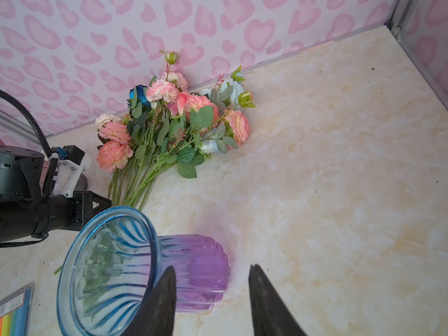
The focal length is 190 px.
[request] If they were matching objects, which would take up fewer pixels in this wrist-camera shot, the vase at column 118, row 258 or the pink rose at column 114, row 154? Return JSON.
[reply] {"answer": "the pink rose"}
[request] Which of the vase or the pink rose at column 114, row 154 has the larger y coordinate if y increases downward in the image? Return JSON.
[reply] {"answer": "the vase"}
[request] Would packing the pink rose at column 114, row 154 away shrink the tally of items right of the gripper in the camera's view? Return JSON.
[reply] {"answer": "no"}
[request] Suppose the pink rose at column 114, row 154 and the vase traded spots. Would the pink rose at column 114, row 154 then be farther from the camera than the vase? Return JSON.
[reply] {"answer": "no"}
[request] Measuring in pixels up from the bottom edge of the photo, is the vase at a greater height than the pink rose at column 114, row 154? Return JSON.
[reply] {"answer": "no"}
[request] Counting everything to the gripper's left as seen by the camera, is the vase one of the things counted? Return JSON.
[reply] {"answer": "yes"}
